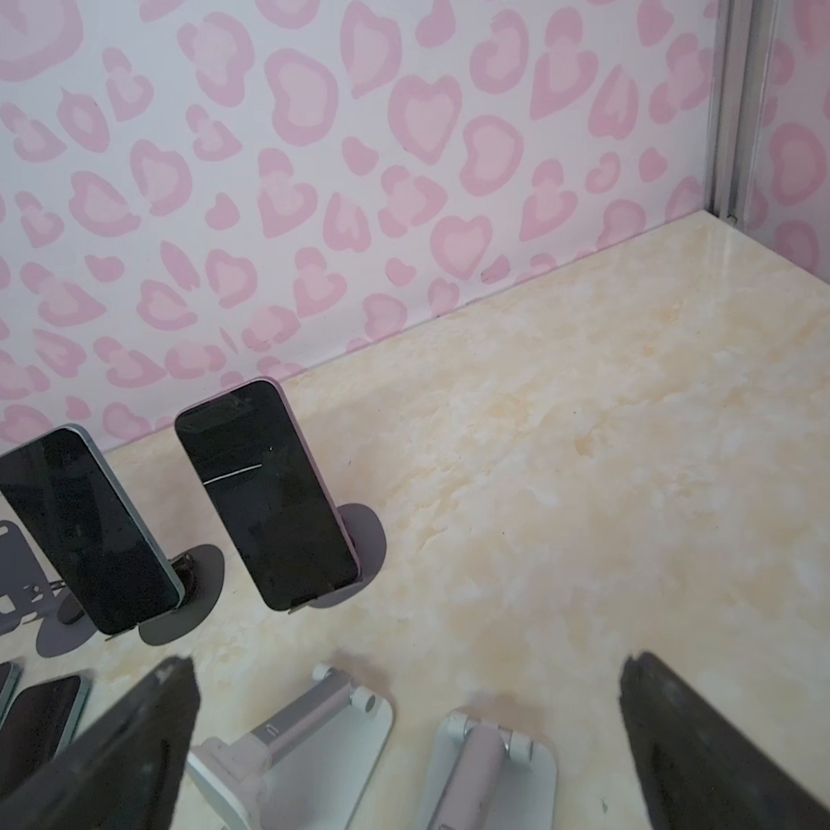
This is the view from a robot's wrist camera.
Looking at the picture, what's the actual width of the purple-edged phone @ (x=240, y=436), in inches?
2.8in

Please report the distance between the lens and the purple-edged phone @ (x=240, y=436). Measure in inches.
11.4in

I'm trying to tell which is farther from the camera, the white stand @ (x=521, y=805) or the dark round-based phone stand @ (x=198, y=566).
The dark round-based phone stand

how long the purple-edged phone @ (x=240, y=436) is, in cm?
14.4cm

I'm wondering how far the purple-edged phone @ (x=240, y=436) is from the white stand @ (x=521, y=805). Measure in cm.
24.3cm

